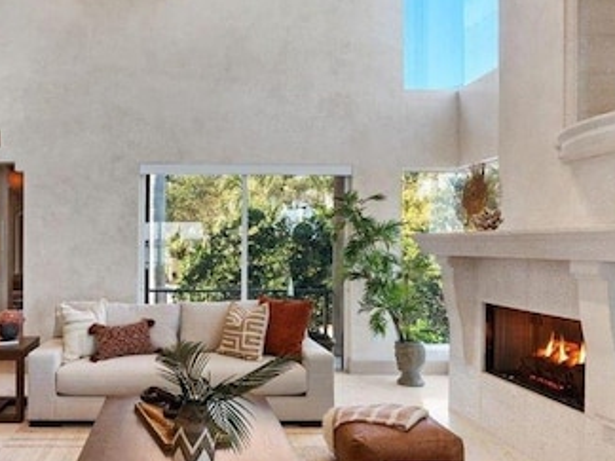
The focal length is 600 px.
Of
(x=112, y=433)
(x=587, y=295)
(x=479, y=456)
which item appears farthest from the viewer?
(x=479, y=456)

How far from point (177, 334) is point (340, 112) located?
2.98m

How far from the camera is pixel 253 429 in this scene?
123 inches

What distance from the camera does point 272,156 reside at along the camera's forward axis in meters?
6.40

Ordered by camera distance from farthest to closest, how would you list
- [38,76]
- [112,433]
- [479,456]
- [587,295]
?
[38,76] → [479,456] → [587,295] → [112,433]

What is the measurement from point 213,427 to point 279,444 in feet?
1.68

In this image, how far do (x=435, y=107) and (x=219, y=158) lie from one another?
2348 millimetres

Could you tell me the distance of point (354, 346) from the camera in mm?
6557

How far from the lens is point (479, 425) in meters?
4.83

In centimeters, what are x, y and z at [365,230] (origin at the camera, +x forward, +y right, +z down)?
(629, 54, 0)

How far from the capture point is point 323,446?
417cm

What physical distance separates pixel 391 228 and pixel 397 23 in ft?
7.16

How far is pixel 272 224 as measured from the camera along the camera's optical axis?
656 cm

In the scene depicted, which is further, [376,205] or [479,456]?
[376,205]

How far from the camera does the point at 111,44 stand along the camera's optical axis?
19.9 feet

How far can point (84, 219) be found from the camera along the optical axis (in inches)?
236

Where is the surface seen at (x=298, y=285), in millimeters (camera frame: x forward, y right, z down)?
(6614, -124, 592)

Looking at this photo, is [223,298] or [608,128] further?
[223,298]

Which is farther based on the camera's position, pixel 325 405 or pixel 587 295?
pixel 325 405

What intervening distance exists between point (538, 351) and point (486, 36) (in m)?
3.42

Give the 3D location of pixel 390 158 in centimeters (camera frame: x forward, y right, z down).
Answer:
(668, 83, -77)

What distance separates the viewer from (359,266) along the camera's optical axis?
6333 millimetres

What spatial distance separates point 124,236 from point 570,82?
414cm
